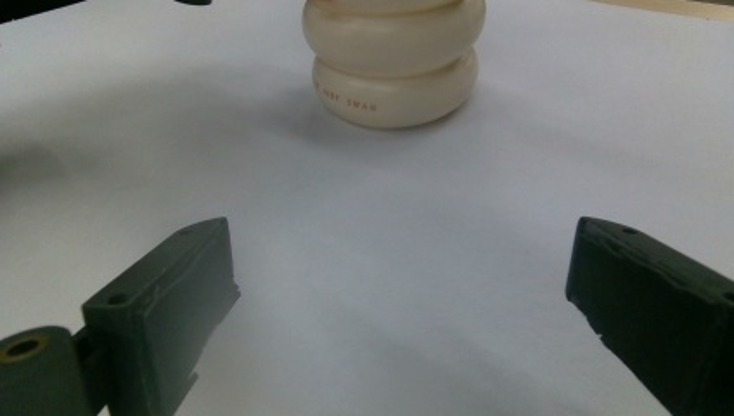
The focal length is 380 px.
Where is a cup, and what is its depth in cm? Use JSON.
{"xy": [393, 59], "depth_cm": 18.6}
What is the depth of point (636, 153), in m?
0.19
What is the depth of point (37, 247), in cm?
18.2
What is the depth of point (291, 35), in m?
0.33
